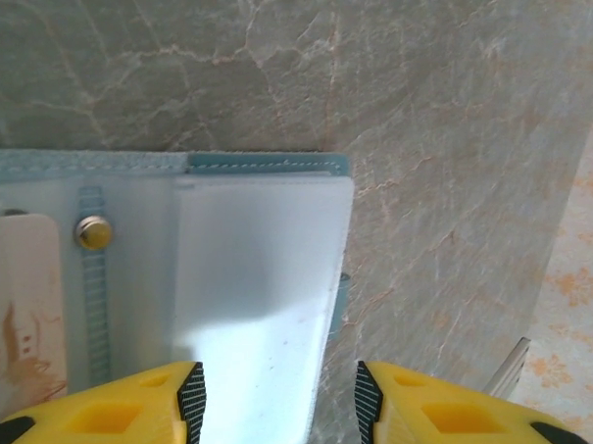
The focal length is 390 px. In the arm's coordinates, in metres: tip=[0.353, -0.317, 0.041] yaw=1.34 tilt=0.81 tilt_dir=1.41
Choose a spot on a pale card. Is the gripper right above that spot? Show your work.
Pale card: at (10, 294)
Where the gripper would land: (246, 355)
Gap right in the picture ≈ -0.045 m
Gap up in the picture ≈ 0.037 m
Picture right, in the arm's axes = (cos(yaw), sin(yaw)) = (cos(1.34), sin(1.34)) = (0.229, 0.973)
Picture up, in the arm's axes = (-sin(yaw), cos(yaw)) = (-0.973, 0.229)
Move = gap right × picture right + gap up × picture up = -0.045 × (0.229, 0.973) + 0.037 × (-0.973, 0.229) = (-0.046, -0.035) m
Goal = tip + move = (0.353, -0.317) + (-0.046, -0.035) = (0.307, -0.352) m
Distance to move = √((-0.046)² + (-0.035)²) = 0.058 m
Lined up (within 0.02 m)? 0.058 ≥ 0.02, so no
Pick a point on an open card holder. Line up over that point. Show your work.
Open card holder: at (260, 163)
Where the gripper would land: (246, 355)
Gap right in the picture ≈ 0.017 m
Gap up in the picture ≈ 0.047 m
Picture right, in the arm's axes = (cos(yaw), sin(yaw)) = (cos(1.34), sin(1.34)) = (0.229, 0.973)
Picture up, in the arm's axes = (-sin(yaw), cos(yaw)) = (-0.973, 0.229)
Move = gap right × picture right + gap up × picture up = 0.017 × (0.229, 0.973) + 0.047 × (-0.973, 0.229) = (-0.042, 0.027) m
Goal = tip + move = (0.353, -0.317) + (-0.042, 0.027) = (0.311, -0.290) m
Distance to move = √((-0.042)² + 0.027²) = 0.050 m
Lined up before moving (within 0.02 m)? 0.050 ≥ 0.02, so no
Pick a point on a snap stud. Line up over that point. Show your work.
Snap stud: at (94, 231)
Where the gripper would land: (246, 355)
Gap right in the picture ≈ -0.028 m
Gap up in the picture ≈ 0.042 m
Picture right, in the arm's axes = (cos(yaw), sin(yaw)) = (cos(1.34), sin(1.34)) = (0.229, 0.973)
Picture up, in the arm's axes = (-sin(yaw), cos(yaw)) = (-0.973, 0.229)
Move = gap right × picture right + gap up × picture up = -0.028 × (0.229, 0.973) + 0.042 × (-0.973, 0.229) = (-0.047, -0.018) m
Goal = tip + move = (0.353, -0.317) + (-0.047, -0.018) = (0.306, -0.335) m
Distance to move = √((-0.047)² + (-0.018)²) = 0.050 m
Lined up before moving (within 0.02 m)? 0.050 ≥ 0.02, so no
